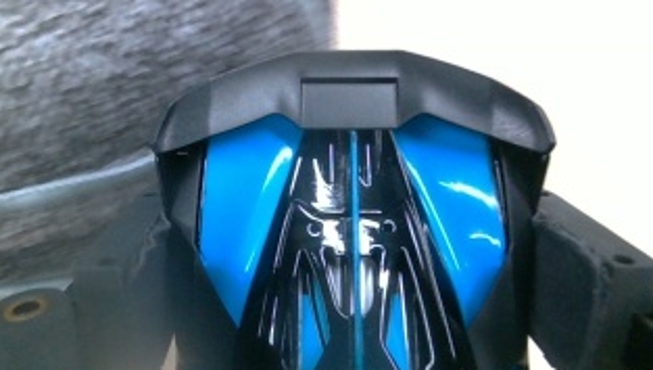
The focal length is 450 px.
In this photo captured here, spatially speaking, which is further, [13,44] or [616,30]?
[616,30]

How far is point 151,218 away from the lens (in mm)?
76

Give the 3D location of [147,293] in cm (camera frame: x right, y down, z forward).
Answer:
(-2.7, 1.6, 6.5)

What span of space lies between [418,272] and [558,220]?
2.5 centimetres

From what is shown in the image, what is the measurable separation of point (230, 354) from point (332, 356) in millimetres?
17

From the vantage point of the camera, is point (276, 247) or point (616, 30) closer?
point (276, 247)

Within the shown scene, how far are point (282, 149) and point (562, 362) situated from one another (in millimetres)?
54

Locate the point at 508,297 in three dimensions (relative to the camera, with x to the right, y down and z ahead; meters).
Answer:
(0.028, 0.018, 0.073)

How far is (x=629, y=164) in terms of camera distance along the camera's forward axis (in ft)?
0.606

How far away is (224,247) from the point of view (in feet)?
0.235

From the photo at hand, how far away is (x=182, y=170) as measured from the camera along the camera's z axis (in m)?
0.073

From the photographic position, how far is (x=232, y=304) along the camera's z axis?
7.1 centimetres

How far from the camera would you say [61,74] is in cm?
8.8

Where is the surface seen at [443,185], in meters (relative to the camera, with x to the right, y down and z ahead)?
(0.019, 0.000, 0.075)

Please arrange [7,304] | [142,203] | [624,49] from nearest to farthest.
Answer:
[7,304]
[142,203]
[624,49]

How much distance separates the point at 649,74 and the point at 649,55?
0.036 feet

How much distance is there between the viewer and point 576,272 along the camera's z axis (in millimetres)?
69

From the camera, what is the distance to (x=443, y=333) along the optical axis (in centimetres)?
7.5

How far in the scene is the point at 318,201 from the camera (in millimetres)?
77

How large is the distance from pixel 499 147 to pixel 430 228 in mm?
18

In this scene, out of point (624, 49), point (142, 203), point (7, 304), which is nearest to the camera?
point (7, 304)

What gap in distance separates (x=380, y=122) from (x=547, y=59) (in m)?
0.168
